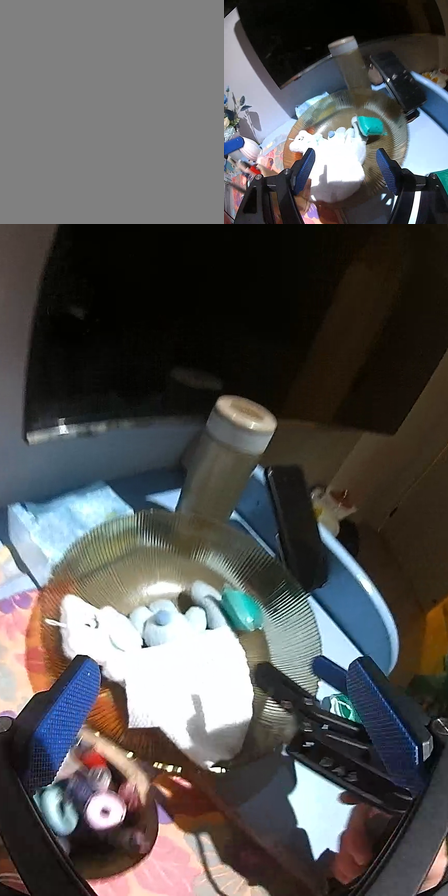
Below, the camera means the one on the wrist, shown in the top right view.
* **sensor-to-ribbed bowl at (391, 120) distance:** 0.214 m
* **camera-to-pale plush toy at (309, 141) distance:** 0.235 m
* **farther item, the white cloth at (338, 169) vs the teal sponge at (370, 127):** the teal sponge
* **point (261, 127) distance from viewpoint:** 0.448 m
* **straight-line distance the ribbed bowl at (391, 120) to the white cloth at (338, 169):** 0.154 m
* **distance from camera to point (306, 113):** 0.301 m
* **point (349, 105) z-depth:** 0.328 m
